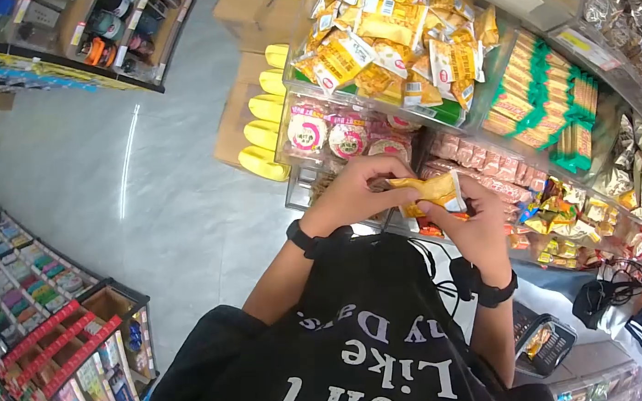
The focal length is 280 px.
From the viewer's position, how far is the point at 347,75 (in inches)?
13.86

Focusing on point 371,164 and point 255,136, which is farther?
point 255,136

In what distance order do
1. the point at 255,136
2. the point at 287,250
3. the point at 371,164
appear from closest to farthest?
the point at 371,164, the point at 287,250, the point at 255,136

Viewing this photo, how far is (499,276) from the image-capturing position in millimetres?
291

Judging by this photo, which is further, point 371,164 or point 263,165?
point 263,165

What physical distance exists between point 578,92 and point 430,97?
34.3cm

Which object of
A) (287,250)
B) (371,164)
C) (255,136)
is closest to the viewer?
(371,164)

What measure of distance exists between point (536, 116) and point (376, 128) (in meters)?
0.326

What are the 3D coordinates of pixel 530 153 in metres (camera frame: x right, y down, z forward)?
(0.443, -0.107, 0.479)

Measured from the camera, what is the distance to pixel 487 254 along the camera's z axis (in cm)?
29.4

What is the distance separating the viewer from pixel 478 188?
29.6 cm

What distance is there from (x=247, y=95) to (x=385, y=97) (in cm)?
65.5

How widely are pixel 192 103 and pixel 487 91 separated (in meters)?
1.339

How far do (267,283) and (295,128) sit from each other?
321 millimetres

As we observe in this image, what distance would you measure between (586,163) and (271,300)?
0.617 metres

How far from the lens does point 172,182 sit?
147.4 cm

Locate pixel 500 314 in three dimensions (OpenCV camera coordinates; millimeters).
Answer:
(235, 154, 301)

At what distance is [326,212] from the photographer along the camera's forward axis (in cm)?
36.5

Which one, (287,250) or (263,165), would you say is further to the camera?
(263,165)

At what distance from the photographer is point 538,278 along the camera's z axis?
0.984 meters

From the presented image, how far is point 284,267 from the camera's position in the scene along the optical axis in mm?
368

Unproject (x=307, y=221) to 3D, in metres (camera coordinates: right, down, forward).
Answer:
(-0.018, 0.028, 0.370)

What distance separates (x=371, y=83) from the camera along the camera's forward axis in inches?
14.92
